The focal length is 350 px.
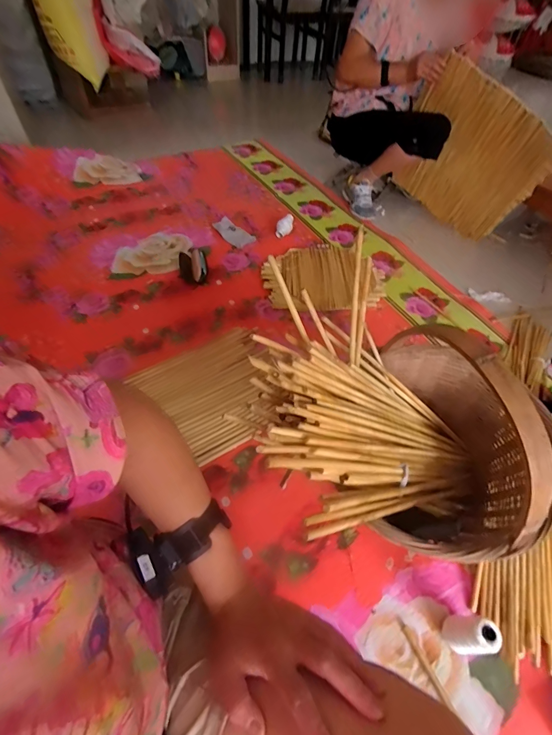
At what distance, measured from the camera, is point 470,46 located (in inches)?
46.93

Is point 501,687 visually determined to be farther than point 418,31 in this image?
No

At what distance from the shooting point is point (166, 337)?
41.05 inches

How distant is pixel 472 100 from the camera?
3.812ft

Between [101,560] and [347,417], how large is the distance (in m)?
0.390

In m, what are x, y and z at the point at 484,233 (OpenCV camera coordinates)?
(0.875, -0.561, 1.456)

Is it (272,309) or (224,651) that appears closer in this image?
(224,651)

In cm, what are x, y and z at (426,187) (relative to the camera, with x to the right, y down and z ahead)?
(66.1, -79.4, 152.7)

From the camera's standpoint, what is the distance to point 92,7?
1.832 metres

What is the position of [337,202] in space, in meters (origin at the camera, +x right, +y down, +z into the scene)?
(0.285, -0.761, 1.598)

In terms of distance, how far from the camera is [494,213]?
4.394 ft

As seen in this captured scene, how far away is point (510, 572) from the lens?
0.678 meters

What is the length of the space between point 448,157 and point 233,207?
2.924 feet

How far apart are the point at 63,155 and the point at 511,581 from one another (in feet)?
6.691

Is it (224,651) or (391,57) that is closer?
(224,651)

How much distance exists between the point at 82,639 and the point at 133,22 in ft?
8.909

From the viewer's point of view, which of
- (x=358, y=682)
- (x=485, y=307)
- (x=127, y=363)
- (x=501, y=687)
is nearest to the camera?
(x=358, y=682)

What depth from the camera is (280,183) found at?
1706 millimetres

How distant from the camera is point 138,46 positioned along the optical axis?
1.777 m

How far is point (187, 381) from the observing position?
957 mm

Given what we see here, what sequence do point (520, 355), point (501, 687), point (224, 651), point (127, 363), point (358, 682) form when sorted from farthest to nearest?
point (520, 355) > point (127, 363) > point (501, 687) > point (224, 651) > point (358, 682)

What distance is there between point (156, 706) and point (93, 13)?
9.254ft

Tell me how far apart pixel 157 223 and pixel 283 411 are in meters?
1.226
